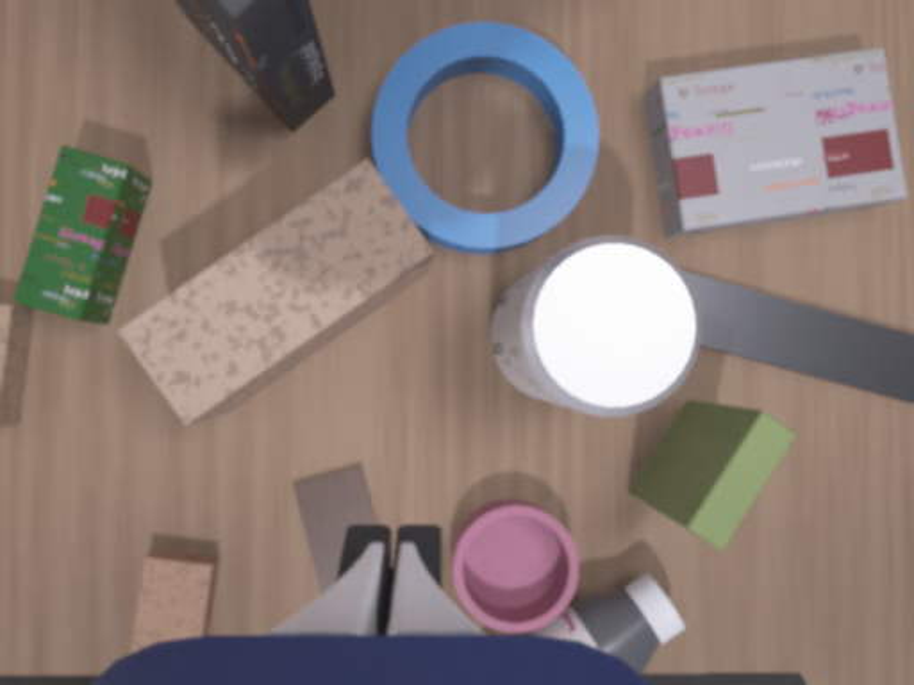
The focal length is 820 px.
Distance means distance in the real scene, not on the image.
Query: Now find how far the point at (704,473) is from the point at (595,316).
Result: approx. 10 cm
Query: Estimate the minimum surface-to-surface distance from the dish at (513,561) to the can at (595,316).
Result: approx. 5 cm
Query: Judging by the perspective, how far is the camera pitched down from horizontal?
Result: approx. 86 deg
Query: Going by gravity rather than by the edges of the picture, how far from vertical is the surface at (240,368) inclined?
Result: approx. 90 deg
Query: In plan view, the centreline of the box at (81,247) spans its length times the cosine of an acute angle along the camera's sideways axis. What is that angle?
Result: approx. 74 deg
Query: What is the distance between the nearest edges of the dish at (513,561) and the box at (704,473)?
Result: approx. 4 cm
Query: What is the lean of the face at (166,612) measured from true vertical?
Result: approx. 90 deg
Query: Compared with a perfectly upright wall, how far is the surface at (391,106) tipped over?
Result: approx. 90 deg
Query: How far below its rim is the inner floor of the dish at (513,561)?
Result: approx. 2 cm
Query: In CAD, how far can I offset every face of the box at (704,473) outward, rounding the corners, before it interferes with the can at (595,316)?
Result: approx. 4 cm
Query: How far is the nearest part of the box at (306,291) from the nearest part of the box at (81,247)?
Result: approx. 3 cm
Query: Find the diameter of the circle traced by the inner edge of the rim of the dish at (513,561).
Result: approx. 5 cm
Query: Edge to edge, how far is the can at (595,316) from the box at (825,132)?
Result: approx. 4 cm
